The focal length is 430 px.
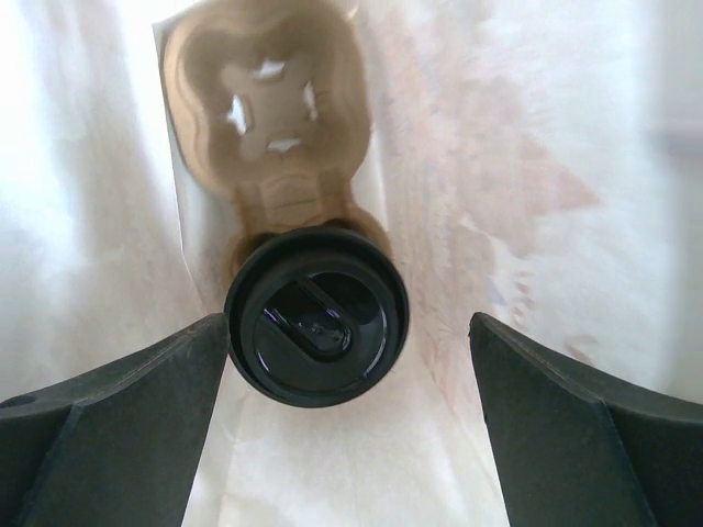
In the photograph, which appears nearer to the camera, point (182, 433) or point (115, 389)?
point (115, 389)

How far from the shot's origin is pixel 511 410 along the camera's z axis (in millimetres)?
110

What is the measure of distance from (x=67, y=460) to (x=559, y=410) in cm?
8.7

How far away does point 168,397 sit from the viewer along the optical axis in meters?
0.101

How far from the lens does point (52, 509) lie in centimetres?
6.6

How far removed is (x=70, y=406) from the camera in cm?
6.9

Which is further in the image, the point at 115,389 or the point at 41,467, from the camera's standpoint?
the point at 115,389

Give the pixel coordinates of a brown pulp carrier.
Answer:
(269, 104)

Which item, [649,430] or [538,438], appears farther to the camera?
[538,438]

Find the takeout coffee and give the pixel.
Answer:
(316,329)

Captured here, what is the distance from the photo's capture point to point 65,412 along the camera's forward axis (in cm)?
6.7

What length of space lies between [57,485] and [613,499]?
3.40 inches

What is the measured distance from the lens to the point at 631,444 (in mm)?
63

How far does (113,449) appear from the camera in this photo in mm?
79

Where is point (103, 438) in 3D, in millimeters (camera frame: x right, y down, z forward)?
(-44, 30, 75)

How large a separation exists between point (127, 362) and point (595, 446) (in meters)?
0.096

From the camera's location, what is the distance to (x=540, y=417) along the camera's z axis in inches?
3.67

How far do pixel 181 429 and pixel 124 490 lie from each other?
0.027 m

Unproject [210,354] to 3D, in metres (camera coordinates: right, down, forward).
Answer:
(-0.043, 0.026, 0.131)
